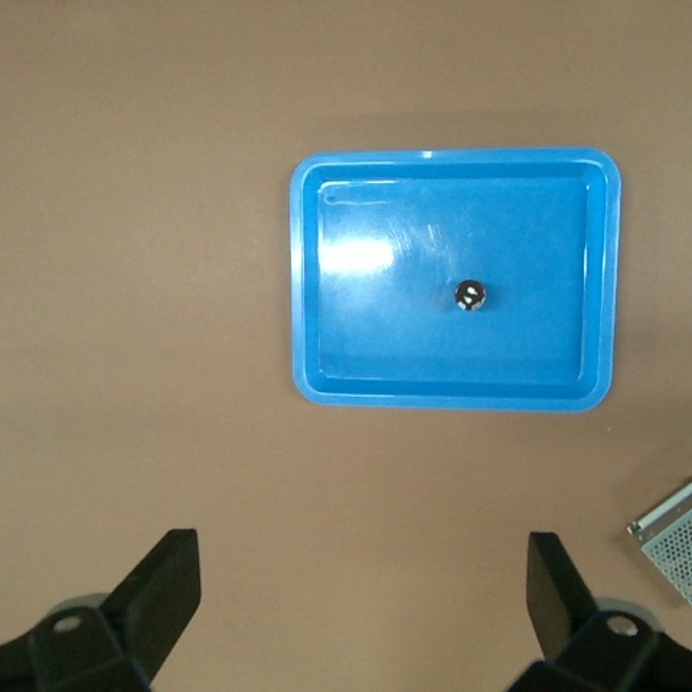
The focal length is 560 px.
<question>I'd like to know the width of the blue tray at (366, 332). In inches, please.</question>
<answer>13.1 in</answer>
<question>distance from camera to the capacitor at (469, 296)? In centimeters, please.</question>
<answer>55.1 cm</answer>
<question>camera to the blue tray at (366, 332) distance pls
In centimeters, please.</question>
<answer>61.7 cm</answer>
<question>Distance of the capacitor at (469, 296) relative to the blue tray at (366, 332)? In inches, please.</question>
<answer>5.0 in</answer>
